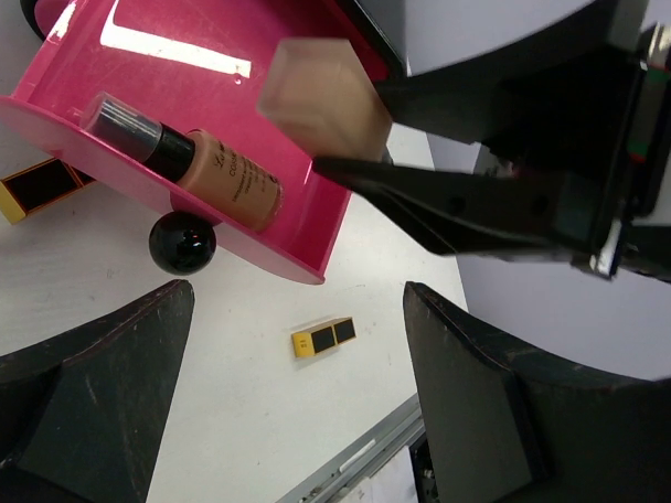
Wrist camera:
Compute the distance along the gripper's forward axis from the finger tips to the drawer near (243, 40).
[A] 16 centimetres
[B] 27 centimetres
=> A
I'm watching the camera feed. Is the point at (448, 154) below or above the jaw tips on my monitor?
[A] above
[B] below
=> A
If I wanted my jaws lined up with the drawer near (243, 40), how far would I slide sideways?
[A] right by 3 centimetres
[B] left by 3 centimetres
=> B
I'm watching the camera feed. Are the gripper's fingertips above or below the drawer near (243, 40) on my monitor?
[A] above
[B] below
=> B
